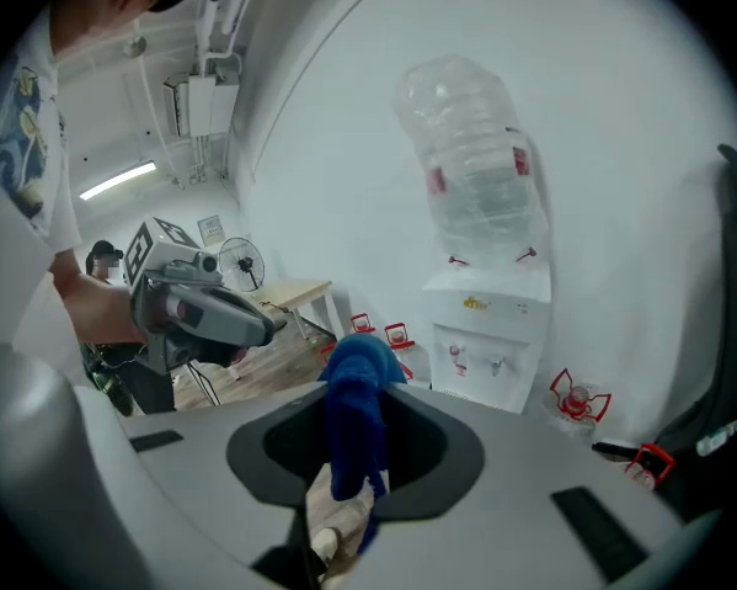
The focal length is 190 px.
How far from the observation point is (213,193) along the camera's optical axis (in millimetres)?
2975

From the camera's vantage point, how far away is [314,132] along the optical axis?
91.9 cm

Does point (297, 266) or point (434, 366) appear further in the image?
point (297, 266)

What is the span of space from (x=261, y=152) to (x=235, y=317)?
2.38 m

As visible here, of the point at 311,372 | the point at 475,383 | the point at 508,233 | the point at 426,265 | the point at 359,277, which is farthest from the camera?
the point at 311,372

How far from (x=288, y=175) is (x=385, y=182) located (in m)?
1.07

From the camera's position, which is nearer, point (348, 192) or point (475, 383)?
point (475, 383)

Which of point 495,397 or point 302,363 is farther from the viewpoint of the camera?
point 302,363

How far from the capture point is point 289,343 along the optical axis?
216.8 centimetres

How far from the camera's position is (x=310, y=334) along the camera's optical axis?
2.22 m

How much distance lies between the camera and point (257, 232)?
8.535 ft

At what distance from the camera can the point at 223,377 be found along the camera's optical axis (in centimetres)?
178.1

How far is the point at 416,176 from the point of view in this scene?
2.097ft

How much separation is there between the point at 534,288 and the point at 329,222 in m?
1.15

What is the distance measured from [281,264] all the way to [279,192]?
3.147 ft

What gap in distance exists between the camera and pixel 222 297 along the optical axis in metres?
0.17

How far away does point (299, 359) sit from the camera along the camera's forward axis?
1823mm

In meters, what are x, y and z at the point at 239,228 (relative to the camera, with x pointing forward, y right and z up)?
(3.447, -2.839, 1.456)

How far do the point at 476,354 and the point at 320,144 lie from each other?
51.92 inches

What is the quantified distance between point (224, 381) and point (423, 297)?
2402 mm

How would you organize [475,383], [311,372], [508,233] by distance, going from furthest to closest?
[311,372] > [475,383] > [508,233]

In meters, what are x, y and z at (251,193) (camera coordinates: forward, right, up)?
(2.265, -1.729, 1.494)

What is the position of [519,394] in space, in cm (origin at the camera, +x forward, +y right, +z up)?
(37.7, 39.6, -26.2)
